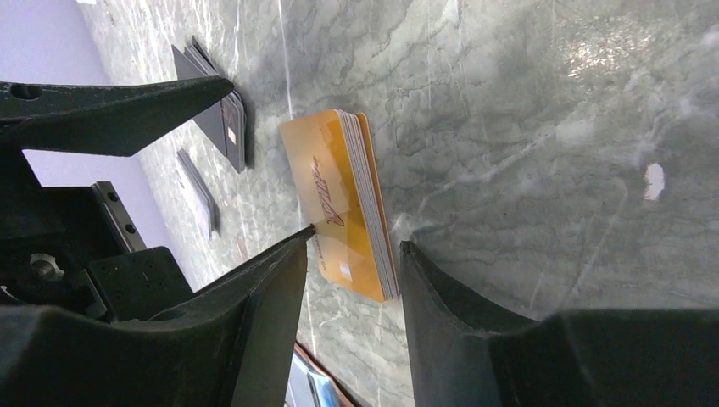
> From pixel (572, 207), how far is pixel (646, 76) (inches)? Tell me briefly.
Measured in 3D, the distance from pixel (572, 207) to pixel (646, 76) is 1.3 in.
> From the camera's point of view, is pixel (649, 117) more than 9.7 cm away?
No.
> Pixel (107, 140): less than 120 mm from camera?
No.
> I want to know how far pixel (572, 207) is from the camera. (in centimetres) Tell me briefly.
Pixel (572, 207) is at a depth of 9.3 cm.
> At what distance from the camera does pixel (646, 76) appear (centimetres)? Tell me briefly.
Along the camera's viewing axis, pixel (646, 76) is 7.3 cm out.
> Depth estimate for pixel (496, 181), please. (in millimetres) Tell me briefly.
Looking through the camera, pixel (496, 181) is about 109 mm away.
